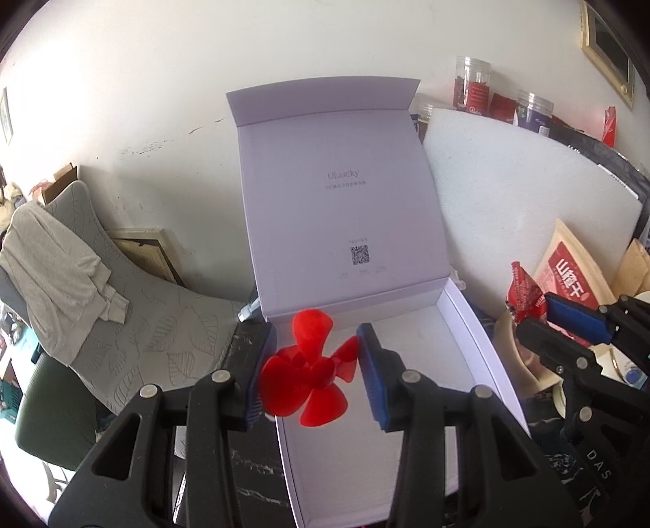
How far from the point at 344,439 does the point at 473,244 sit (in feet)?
0.861

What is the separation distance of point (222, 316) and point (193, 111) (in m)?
0.531

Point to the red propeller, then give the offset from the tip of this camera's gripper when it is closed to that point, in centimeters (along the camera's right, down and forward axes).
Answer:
(311, 376), offset (-0.2, 1.0, -4.1)

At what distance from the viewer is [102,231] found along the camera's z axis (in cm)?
56.5

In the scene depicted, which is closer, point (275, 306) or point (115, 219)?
point (275, 306)

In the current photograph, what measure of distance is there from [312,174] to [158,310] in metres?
0.669

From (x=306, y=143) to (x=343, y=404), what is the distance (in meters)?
0.259

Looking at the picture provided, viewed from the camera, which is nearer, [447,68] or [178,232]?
[447,68]

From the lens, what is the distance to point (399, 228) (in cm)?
26.5

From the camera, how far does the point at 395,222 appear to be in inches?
10.41

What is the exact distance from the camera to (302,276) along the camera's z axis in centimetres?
25.6

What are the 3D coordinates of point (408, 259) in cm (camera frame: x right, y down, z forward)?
(10.2, -0.1, 26.5)

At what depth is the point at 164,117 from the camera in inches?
16.38

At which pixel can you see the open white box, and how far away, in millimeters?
(484, 349), 211 millimeters

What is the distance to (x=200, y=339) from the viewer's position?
60.7 cm

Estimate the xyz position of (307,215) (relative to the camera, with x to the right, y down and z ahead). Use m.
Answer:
(-0.009, -0.047, 0.259)

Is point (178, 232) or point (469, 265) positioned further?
point (178, 232)

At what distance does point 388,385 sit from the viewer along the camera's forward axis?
2.87 inches

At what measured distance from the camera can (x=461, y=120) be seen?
0.746 ft
